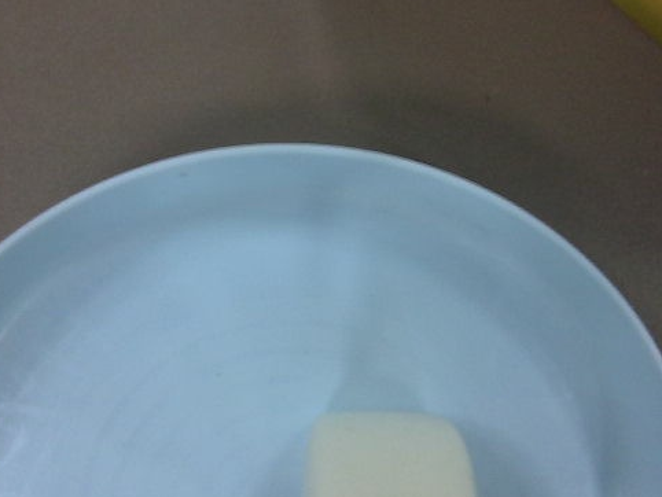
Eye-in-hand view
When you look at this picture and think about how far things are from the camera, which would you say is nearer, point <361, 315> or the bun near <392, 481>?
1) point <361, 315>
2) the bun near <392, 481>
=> 2
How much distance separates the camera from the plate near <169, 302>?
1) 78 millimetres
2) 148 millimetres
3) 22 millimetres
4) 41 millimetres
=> 2
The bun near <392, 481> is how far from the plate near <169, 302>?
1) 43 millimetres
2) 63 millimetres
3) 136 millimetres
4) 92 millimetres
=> 2
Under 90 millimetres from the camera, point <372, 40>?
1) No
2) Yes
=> 1
